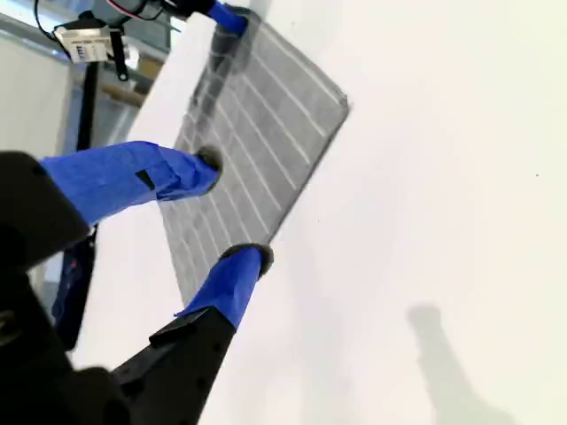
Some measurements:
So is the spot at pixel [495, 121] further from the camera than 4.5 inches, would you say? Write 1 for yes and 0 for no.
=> 1
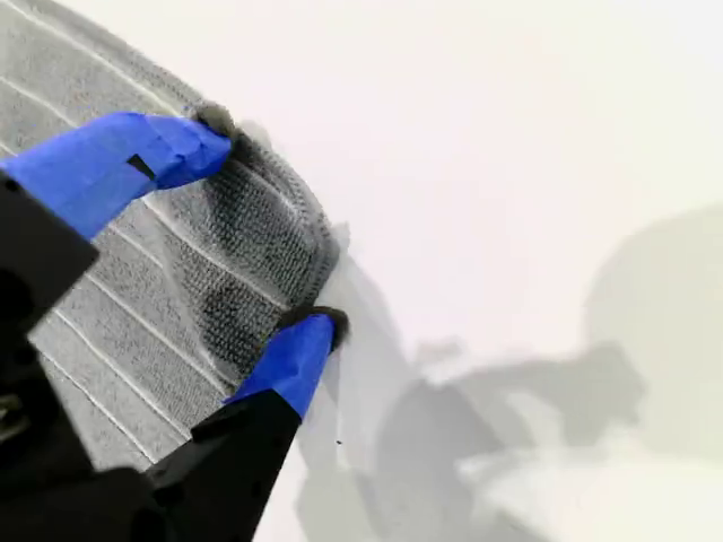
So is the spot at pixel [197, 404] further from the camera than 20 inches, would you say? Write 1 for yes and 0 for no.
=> 0
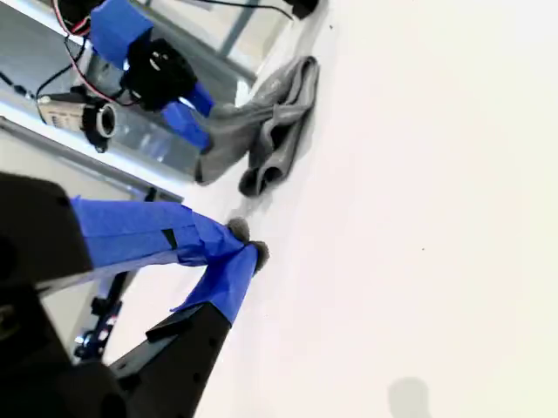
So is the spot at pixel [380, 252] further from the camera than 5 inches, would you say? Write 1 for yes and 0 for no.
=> 1
